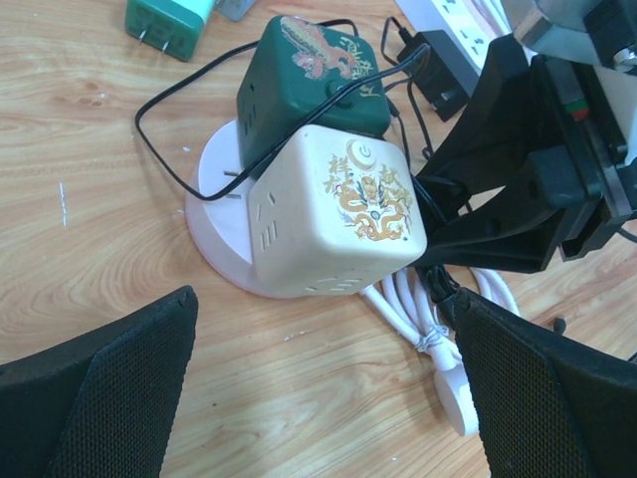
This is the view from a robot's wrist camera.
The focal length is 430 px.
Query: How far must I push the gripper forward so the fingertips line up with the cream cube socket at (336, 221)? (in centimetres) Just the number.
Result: 2.5
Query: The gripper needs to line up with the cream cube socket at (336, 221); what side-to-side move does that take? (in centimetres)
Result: 0.5 right
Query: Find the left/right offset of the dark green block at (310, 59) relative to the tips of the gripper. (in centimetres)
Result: 0.8 left
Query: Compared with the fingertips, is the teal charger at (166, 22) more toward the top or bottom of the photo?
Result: Top.
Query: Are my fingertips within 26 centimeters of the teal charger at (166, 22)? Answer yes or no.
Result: Yes.
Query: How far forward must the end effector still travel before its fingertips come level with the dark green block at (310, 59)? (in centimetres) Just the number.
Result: 10.0
